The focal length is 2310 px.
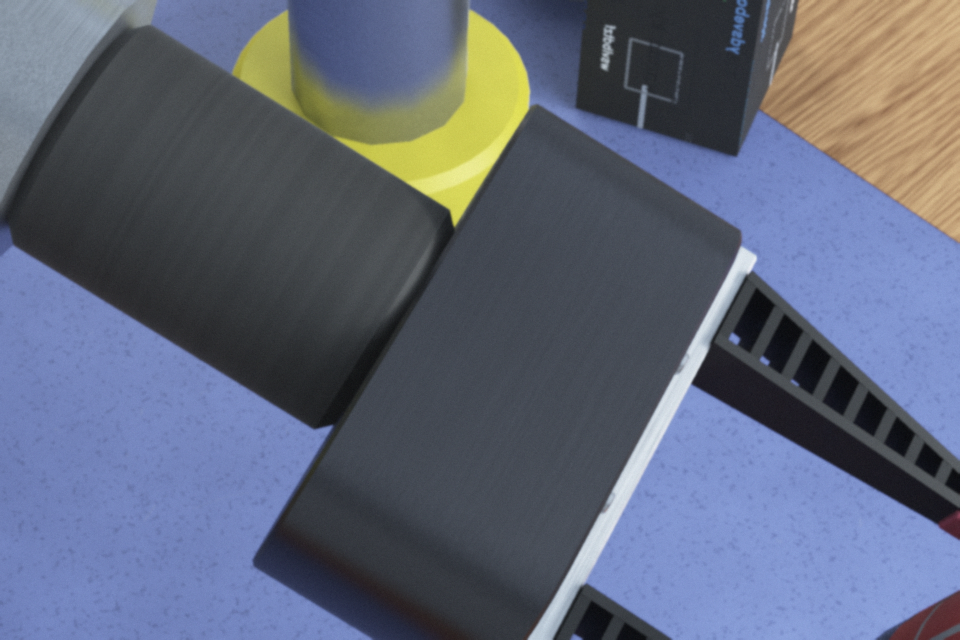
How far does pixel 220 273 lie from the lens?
1.444ft

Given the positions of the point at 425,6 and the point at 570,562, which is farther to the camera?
the point at 425,6

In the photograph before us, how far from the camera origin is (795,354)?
478 mm

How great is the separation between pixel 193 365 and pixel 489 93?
0.15m

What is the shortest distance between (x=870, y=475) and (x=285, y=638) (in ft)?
0.97

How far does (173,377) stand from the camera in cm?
80.2

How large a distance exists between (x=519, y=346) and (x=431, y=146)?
1.285 ft

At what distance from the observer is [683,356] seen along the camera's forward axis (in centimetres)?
45.2

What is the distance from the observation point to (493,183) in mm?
454

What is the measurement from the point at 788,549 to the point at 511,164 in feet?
1.11

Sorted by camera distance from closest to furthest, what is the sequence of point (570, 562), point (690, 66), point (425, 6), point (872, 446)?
1. point (570, 562)
2. point (872, 446)
3. point (425, 6)
4. point (690, 66)

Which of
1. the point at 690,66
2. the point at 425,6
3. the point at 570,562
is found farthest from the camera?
the point at 690,66

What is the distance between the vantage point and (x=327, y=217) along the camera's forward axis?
442 millimetres

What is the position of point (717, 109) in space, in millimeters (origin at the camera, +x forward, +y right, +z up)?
(861, 89, 79)

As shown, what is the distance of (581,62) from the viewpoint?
2.856 feet

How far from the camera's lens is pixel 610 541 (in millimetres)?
763

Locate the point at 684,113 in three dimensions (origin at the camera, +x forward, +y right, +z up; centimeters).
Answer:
(86.9, 7.7, 7.8)

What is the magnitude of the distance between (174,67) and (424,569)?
0.11 m

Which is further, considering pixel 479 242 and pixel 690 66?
pixel 690 66

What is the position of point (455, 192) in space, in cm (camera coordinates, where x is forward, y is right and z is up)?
(82.5, -0.9, 4.6)

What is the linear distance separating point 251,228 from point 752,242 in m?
0.44

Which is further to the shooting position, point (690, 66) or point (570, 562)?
point (690, 66)

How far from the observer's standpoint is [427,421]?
0.43 m
